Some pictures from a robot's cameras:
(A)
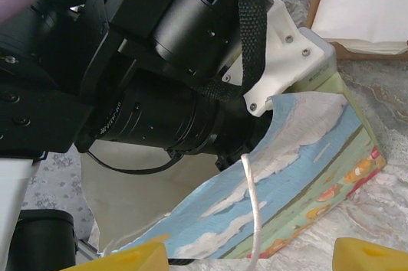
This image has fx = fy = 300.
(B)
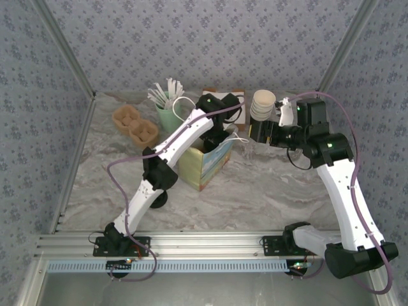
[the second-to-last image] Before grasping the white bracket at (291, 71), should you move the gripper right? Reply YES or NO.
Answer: YES
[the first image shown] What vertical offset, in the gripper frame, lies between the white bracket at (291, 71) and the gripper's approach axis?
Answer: Up by 1.0 inches
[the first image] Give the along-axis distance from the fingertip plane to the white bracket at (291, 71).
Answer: 5.9 inches
